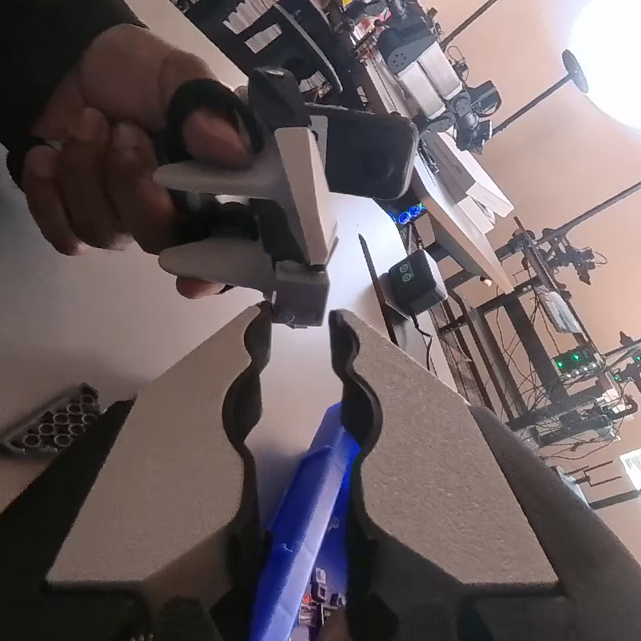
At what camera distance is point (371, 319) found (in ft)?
1.883

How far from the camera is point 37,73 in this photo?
0.728ft

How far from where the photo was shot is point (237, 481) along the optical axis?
0.076 m

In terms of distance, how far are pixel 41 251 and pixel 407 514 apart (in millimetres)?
247

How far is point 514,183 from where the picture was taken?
14.715ft

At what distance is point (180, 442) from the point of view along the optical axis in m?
0.083

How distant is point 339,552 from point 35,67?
313mm

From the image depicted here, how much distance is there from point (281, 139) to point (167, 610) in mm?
159

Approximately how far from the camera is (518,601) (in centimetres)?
6.1

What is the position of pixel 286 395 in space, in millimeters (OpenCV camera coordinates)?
(-26, 57, 355)

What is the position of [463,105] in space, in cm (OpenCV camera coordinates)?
(38.9, -58.5, 138.6)

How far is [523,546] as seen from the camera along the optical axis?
0.068m

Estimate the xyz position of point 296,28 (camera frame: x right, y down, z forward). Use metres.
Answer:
(-0.058, -0.667, 1.164)

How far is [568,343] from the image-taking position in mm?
3541

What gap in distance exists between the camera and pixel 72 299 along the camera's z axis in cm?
24.8
